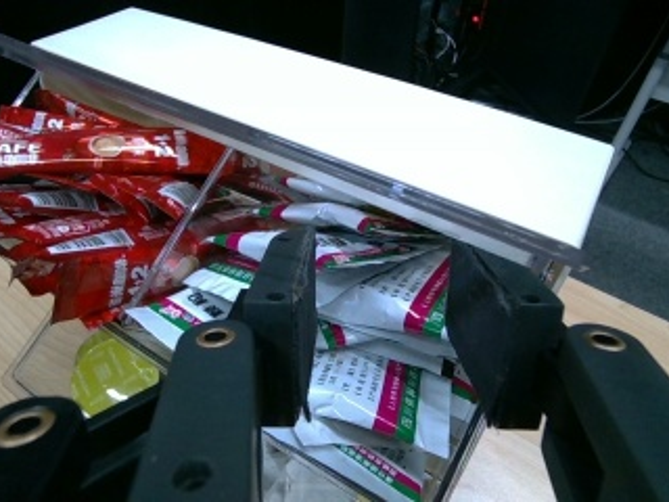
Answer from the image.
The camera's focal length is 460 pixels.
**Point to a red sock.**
Not in this picture

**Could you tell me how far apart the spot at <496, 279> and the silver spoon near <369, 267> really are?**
Silver spoon not found

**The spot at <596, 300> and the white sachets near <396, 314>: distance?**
352 mm

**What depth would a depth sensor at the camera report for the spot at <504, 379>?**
76 mm

